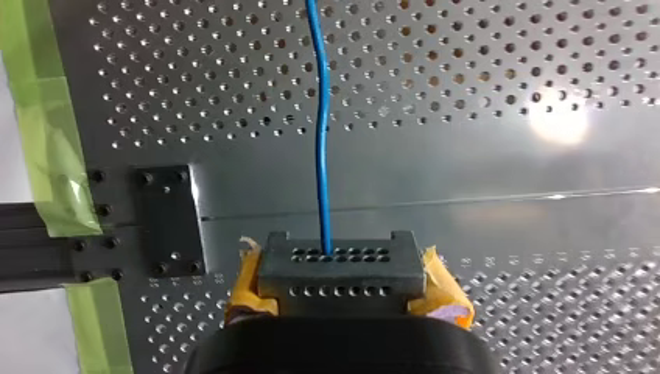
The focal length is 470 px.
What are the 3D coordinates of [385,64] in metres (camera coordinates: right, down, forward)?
(0.043, -0.109, 0.377)

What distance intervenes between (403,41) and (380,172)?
10.6 centimetres

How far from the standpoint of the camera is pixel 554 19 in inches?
14.30

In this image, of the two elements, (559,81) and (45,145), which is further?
(45,145)

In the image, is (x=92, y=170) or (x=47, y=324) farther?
(x=47, y=324)

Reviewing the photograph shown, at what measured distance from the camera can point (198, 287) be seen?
0.426 metres

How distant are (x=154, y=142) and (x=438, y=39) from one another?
0.815 feet

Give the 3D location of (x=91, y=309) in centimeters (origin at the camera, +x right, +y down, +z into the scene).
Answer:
(-22.3, 10.1, 43.5)

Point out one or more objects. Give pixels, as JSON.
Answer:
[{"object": "dark grey block", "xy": [340, 264]}, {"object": "blue cable", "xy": [321, 141]}]

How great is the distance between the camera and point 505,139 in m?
0.384

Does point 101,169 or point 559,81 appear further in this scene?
point 101,169

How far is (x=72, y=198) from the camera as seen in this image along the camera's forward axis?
41.1cm

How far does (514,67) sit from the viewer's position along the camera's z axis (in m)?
0.372

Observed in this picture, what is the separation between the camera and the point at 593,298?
1.337ft

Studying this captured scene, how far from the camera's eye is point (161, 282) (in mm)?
427

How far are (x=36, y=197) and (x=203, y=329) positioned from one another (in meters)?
0.186

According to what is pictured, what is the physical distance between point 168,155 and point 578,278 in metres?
0.366

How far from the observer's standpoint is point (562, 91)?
0.376 m
